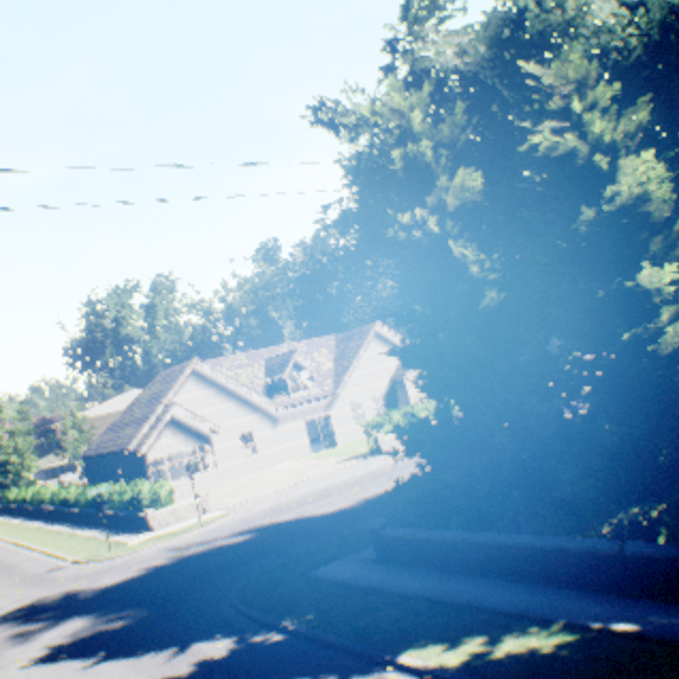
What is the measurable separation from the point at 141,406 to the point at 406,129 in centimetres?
3309

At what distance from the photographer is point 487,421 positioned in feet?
47.9

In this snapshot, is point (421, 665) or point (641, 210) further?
point (641, 210)

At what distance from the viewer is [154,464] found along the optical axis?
166 feet

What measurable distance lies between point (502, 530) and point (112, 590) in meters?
11.6

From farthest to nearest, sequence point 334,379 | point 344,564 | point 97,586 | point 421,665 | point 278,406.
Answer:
point 334,379, point 278,406, point 97,586, point 344,564, point 421,665

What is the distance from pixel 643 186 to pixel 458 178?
366cm

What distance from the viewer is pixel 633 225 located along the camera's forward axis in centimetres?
1211

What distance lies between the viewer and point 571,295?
516 inches

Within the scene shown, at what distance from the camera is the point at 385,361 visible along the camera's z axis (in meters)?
51.8

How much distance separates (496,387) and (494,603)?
3.91 meters

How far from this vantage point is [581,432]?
47.3ft

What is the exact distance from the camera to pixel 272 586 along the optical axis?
55.8ft

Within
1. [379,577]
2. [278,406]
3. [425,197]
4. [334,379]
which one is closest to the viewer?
[425,197]

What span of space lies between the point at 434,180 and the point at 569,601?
28.5ft

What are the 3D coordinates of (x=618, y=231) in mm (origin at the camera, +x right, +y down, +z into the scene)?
(4694, -1888, 11844)

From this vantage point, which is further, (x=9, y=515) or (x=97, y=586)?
(x=9, y=515)

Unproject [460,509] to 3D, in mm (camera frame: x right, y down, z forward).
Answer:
(2520, 3525, 15295)

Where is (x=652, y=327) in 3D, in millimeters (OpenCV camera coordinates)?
(5090, -262, 11669)

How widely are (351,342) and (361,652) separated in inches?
1592

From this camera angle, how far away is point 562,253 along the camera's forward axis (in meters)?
11.9

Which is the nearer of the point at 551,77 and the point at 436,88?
the point at 551,77

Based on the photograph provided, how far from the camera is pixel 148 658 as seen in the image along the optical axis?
1430cm
